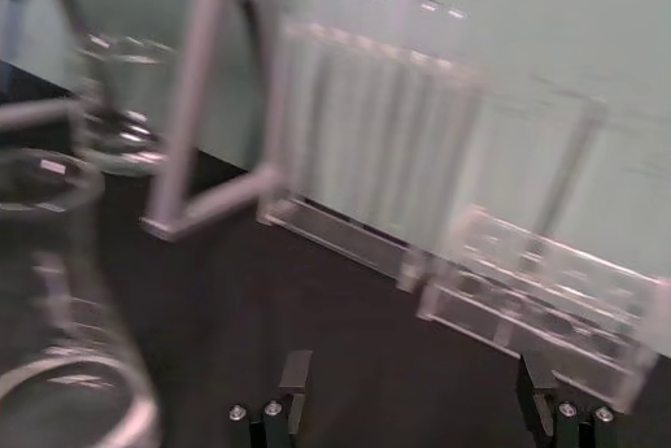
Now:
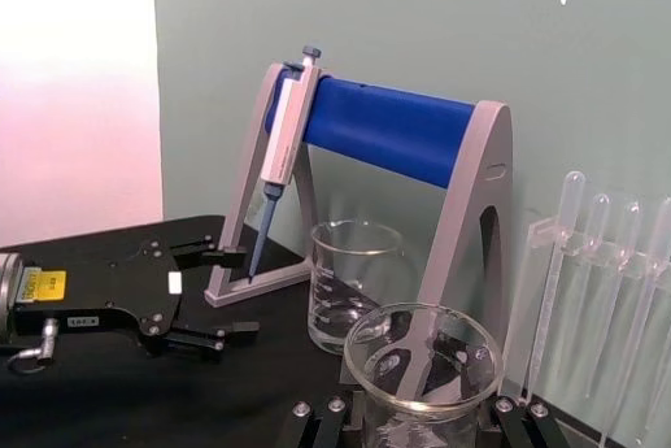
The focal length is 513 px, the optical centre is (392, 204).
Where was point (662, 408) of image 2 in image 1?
[410, 191]
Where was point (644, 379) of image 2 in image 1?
[397, 169]
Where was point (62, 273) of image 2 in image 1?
out of view
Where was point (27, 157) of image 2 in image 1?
out of view
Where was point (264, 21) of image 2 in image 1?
out of view
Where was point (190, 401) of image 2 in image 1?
out of view
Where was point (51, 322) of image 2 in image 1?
out of view
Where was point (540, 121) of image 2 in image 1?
out of view
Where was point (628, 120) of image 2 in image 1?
out of view
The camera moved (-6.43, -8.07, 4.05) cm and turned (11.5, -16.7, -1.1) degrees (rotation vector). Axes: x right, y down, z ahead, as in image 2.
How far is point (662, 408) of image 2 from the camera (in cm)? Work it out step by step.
In image 1: (410, 191)
Lens distortion: small
Without the rotation = (410, 191) rotated by (-11.5, 16.7, 1.1) degrees = (567, 300)
Parallax in y = 300 - 408 = -108 px
Pixels from centre = 300 - 204 = 96 px
Depth = (focal length * move down - pixels from centre * move ahead) / parallax = (513 * (-8.07) - 96 * 4.05) / (-108) = (-4139.91 - 388.8) / (-108) = -4528.71 / (-108) = 41.9 cm
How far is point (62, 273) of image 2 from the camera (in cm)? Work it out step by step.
In image 1: out of view, so can't triangulate
Depth ~ 33.5 cm
